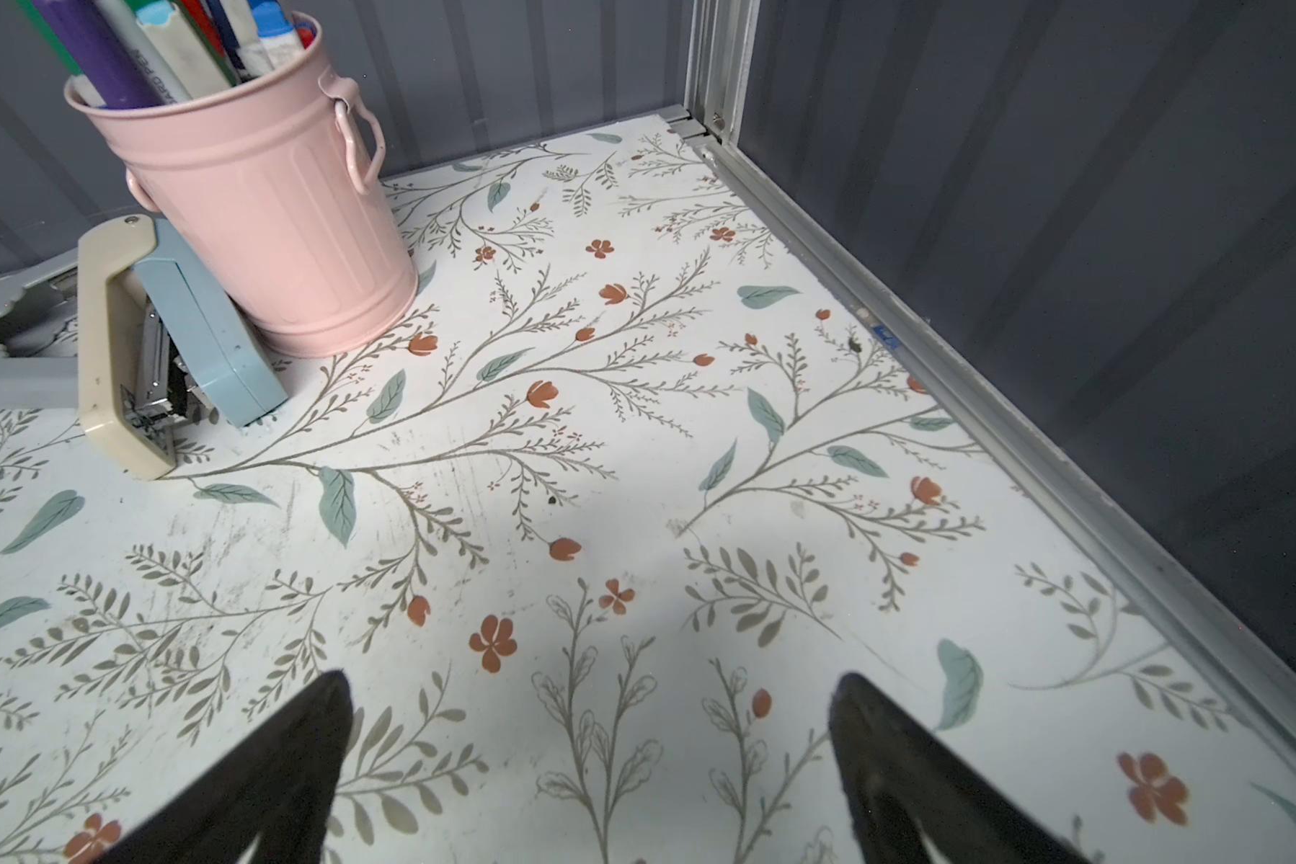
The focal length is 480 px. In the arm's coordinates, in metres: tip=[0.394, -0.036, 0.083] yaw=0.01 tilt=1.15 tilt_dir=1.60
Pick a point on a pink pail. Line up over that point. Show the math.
Pink pail: at (277, 224)
Where the gripper would land: (608, 753)
Offset right in the picture ≈ -0.137 m
Offset up in the picture ≈ 0.168 m
Picture right, in the arm's axes = (cos(yaw), sin(yaw)) = (cos(0.01), sin(0.01)) = (1.000, 0.010)
Picture up, in the arm's axes = (-sin(yaw), cos(yaw)) = (-0.010, 1.000)
Move = offset right × picture right + offset up × picture up = -0.137 × (1.000, 0.010) + 0.168 × (-0.010, 1.000) = (-0.139, 0.167) m
Target = tip + move = (0.394, -0.036) + (-0.139, 0.167) = (0.255, 0.131) m
Length of the move = √((-0.139)² + 0.167²) = 0.217 m
Lined up already (within 0.02 m)? 0.217 ≥ 0.02, so no
